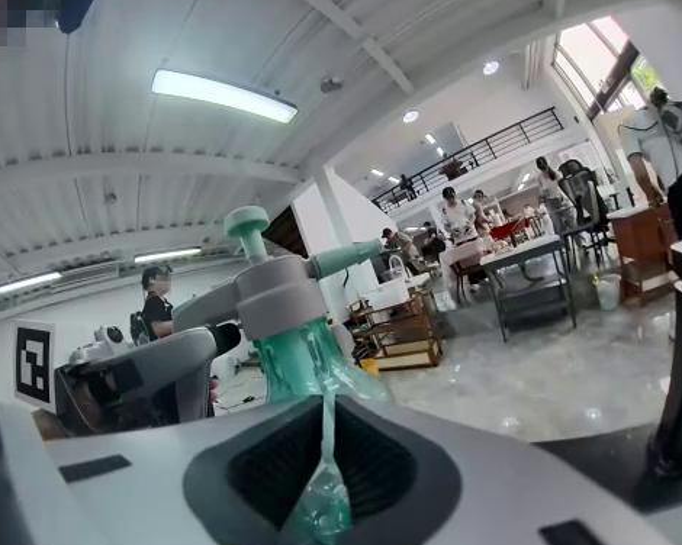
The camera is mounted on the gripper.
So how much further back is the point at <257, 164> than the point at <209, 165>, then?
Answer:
0.50 metres
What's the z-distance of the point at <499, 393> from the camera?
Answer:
1.17 metres
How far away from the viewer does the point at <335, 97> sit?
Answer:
2.08 metres
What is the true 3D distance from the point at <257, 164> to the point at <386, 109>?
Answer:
1.73 metres
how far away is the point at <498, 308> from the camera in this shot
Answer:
1.81 metres
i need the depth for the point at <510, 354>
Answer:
1.54 metres
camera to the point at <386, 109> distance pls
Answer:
2.24 metres
